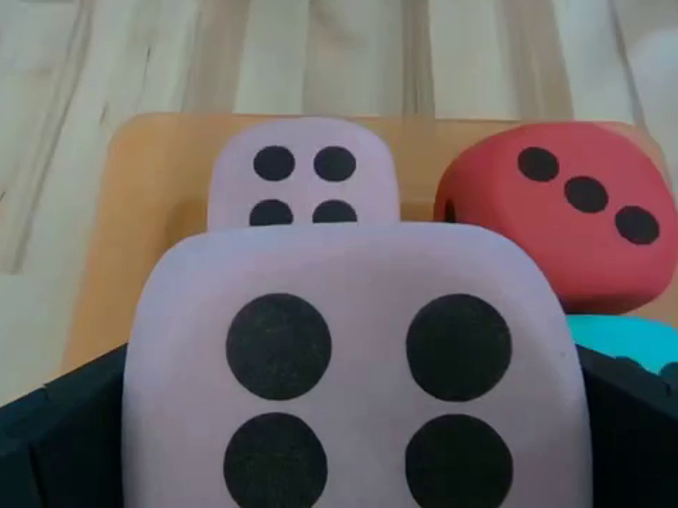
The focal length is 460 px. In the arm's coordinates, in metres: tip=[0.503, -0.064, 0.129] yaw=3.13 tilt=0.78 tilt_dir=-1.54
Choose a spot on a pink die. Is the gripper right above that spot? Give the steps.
Pink die: pixel (356, 381)
Spot straight below the gripper: (344, 338)
Offset right in the image: about 0.000 m
Offset up in the image: about -0.016 m
Image right, in the arm's axes = (cos(yaw), sin(yaw)) = (cos(3.13), sin(3.13)) = (-1.000, 0.012)
Image up, in the arm's axes = (-sin(yaw), cos(yaw)) = (-0.012, -1.000)
Move = offset right * image right + offset up * image up = 0.000 * (-1.000, 0.012) + (-0.016) * (-0.012, -1.000) = (0.000, 0.016) m
Target = tip + move = (0.503, -0.064) + (0.000, 0.016) = (0.503, -0.048) m
Length of the move = sqrt(0.000^2 + 0.016^2) = 0.016 m
Lined up (within 0.02 m)? 0.016 < 0.02, so yes
